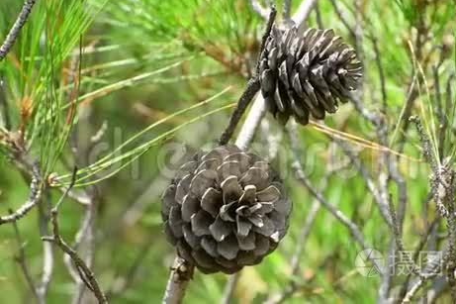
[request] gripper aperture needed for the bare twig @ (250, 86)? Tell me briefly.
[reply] It measures about 0.6 cm.
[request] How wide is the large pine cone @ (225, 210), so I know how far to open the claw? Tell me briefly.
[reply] Just about 6.3 cm.
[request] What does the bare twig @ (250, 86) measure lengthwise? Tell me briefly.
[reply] It comes to about 7.2 cm.
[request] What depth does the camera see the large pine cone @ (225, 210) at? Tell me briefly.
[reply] Around 68.8 cm.
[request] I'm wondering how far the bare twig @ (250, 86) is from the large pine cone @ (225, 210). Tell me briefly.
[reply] Around 6.5 cm.
